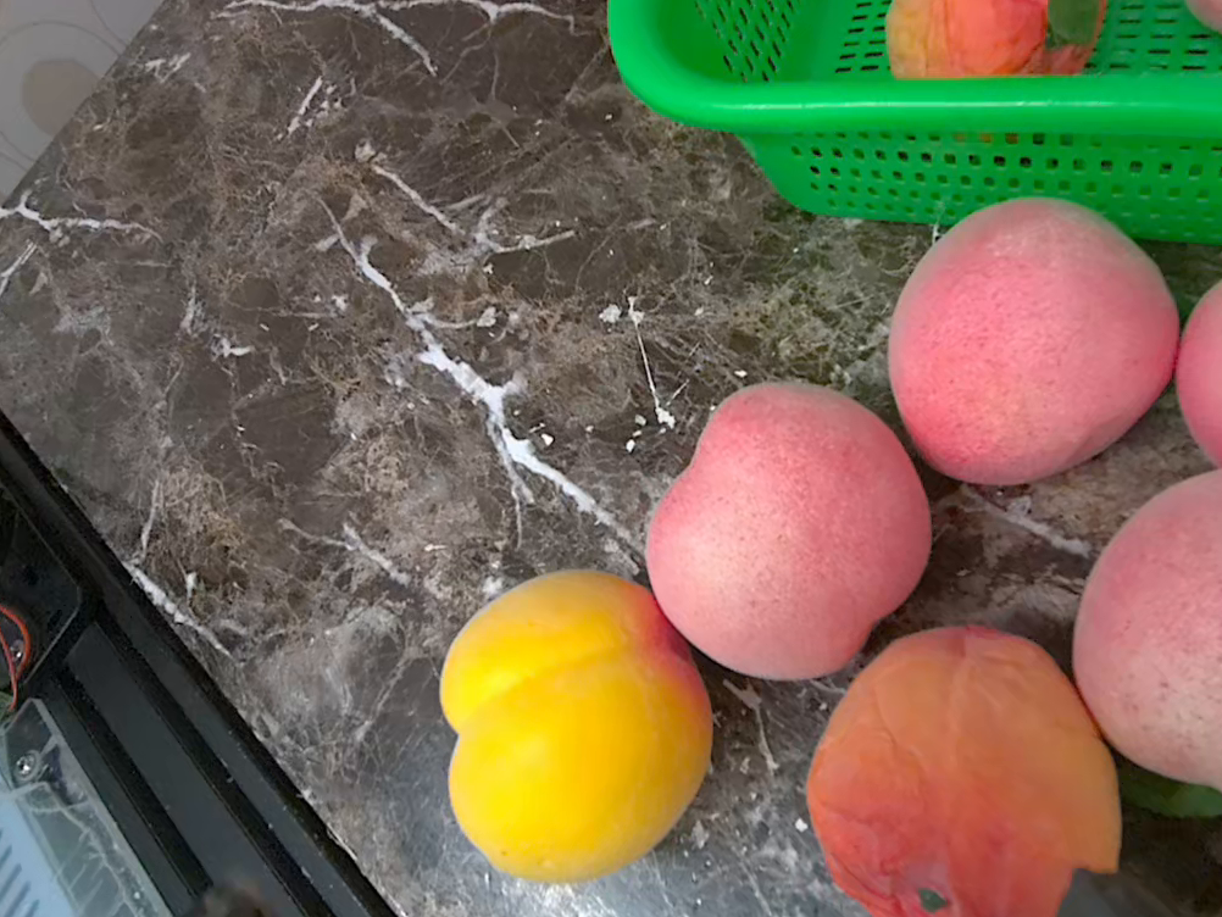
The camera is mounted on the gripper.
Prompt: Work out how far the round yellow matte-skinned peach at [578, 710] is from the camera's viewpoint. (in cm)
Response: Approximately 21.8 cm.

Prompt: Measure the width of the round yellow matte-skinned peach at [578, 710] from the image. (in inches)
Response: Approximately 2.8 in.

